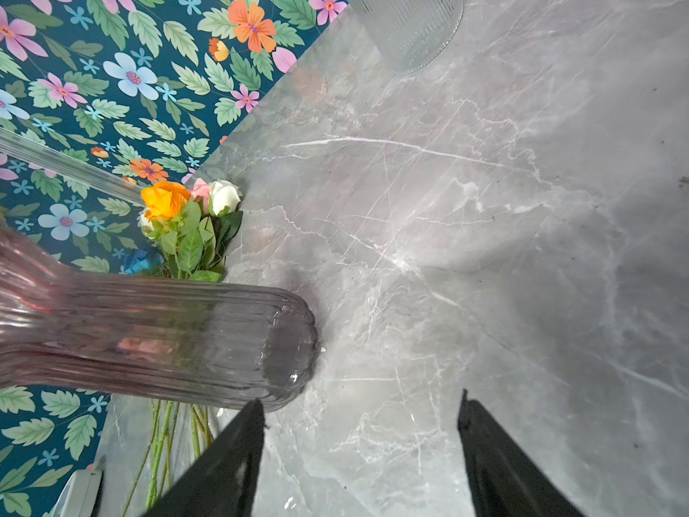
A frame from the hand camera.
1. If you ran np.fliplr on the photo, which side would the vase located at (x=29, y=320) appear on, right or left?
right
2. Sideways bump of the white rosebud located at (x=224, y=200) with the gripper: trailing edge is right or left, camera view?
right
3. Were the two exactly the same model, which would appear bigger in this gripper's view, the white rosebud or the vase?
the vase
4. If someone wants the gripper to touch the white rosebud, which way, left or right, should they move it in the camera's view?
left
